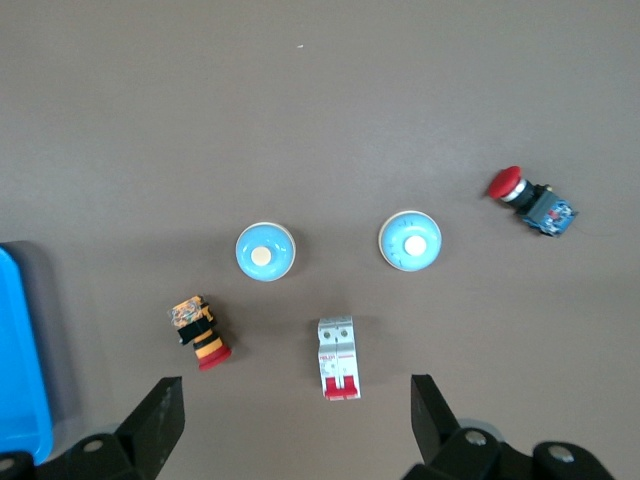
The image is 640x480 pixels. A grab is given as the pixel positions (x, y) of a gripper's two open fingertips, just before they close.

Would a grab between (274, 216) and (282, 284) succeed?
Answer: Yes

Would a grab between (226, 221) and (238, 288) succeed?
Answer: No

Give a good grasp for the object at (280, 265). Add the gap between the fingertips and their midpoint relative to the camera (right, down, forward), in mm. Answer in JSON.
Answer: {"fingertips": [[245, 219], [288, 282]], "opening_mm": 81, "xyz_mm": [-59, 10, 413]}

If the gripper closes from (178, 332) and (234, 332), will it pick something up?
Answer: Yes

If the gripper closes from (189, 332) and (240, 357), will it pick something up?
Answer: No

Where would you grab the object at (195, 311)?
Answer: [[177, 298], [229, 360]]

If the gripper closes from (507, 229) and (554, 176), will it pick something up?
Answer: Yes

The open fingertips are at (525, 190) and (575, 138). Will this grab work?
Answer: No

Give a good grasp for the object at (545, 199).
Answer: [[509, 225], [546, 177]]

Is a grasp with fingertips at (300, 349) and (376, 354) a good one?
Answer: Yes

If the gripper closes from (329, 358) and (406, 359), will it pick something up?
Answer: No

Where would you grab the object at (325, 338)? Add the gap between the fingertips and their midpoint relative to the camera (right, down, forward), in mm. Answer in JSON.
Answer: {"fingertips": [[311, 359], [366, 353]], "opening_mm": 57, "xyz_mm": [17, 118, 398]}

